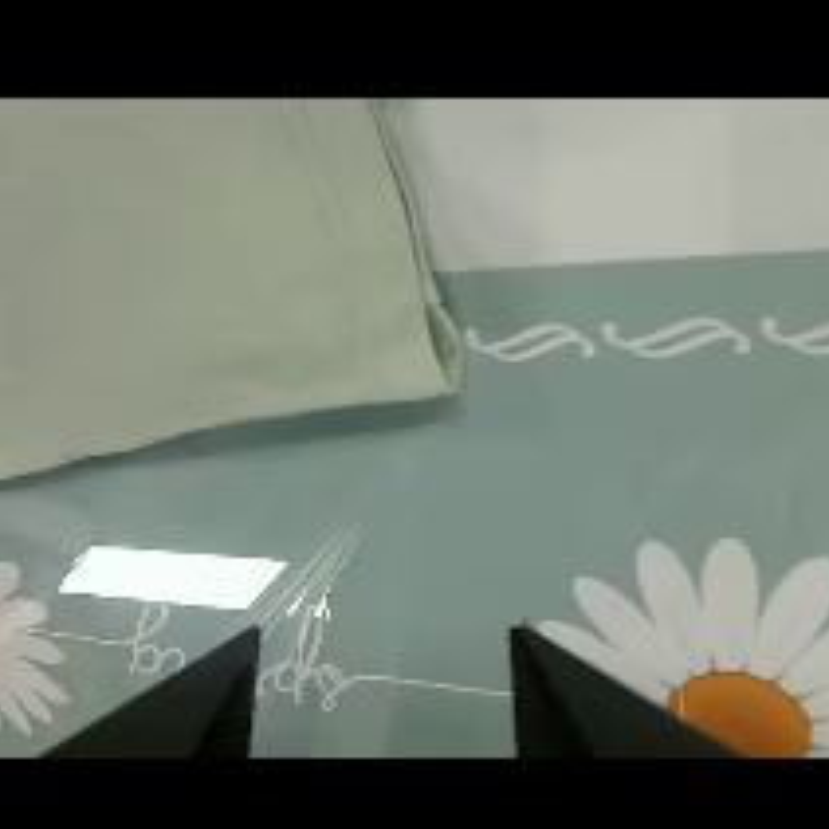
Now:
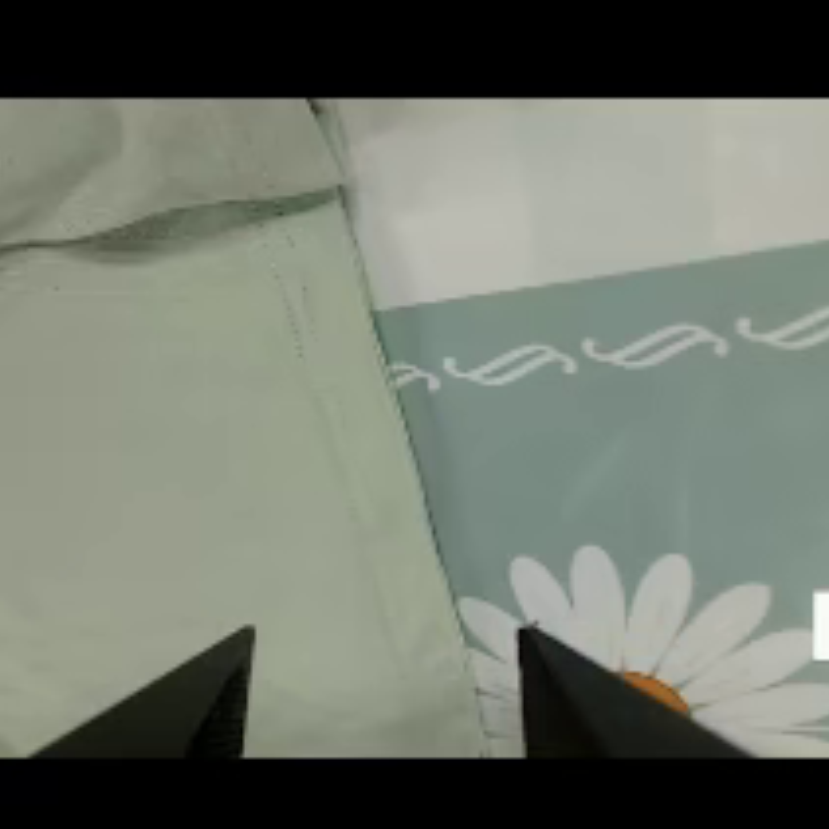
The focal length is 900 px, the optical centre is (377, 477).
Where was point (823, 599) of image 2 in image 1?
out of view
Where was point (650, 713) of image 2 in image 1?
on the gripper
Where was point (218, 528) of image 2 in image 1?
[331, 473]
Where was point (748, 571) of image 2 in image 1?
out of view
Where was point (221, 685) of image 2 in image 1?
on the gripper
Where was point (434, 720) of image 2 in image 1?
hidden
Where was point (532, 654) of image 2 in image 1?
on the gripper
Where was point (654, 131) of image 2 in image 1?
out of view
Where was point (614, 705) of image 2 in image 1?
on the gripper
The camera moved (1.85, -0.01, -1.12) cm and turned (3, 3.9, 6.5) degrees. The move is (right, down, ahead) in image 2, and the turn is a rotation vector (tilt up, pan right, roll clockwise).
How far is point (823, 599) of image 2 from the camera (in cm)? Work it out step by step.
Match in image 1: out of view, so can't triangulate
Depth by eye ≈ 23.6 cm
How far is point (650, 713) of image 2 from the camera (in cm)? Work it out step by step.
Match in image 1: it moves with the camera, so can't triangulate
Depth by eye ≈ 14.8 cm
